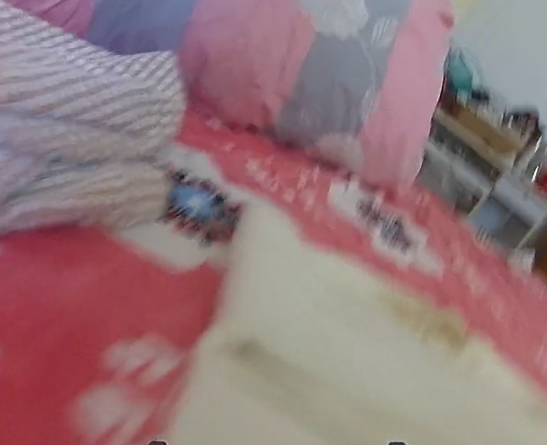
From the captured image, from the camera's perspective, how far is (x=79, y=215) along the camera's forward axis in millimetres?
354

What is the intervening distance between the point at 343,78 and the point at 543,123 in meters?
2.063

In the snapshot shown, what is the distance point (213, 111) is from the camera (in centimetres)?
76.4

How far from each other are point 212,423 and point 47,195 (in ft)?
0.591

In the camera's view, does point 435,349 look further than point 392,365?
Yes

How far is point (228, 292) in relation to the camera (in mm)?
367

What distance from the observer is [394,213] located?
36.31 inches

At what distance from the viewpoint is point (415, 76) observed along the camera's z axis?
2.696 ft

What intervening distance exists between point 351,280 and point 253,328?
190 mm

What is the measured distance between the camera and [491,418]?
1.441ft

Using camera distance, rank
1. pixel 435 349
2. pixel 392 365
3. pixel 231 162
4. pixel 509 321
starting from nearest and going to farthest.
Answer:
pixel 392 365, pixel 435 349, pixel 231 162, pixel 509 321

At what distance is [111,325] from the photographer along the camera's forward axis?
0.297m

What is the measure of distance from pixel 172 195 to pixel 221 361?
226mm

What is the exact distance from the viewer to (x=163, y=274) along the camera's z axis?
14.87 inches

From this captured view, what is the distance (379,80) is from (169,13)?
0.323 meters

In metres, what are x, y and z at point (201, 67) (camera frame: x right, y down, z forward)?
(-0.095, -0.211, 0.705)

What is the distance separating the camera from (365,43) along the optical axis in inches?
29.57

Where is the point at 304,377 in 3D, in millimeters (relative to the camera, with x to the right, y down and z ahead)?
(20, 100, 339)

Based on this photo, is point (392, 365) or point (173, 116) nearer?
point (392, 365)

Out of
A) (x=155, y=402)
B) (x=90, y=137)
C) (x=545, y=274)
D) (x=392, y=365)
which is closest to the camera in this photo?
(x=155, y=402)

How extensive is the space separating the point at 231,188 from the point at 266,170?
0.125 m

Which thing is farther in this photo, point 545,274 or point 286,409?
point 545,274

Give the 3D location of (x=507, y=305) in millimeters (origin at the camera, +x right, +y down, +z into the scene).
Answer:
(406, 131, 868)
